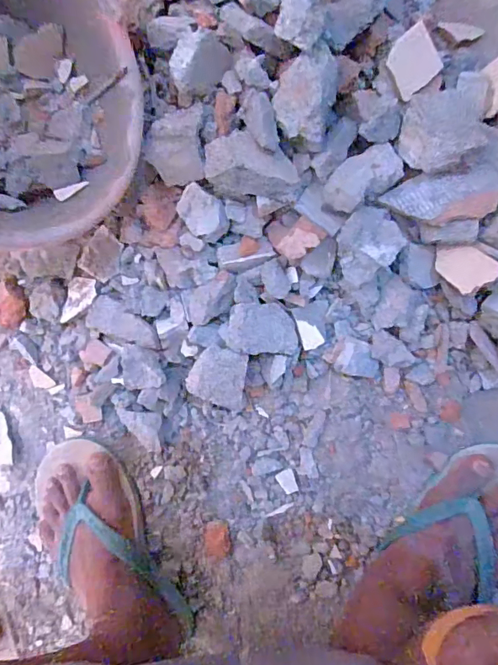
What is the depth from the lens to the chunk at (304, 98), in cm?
39.9
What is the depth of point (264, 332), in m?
0.458
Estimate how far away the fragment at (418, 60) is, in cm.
42.4
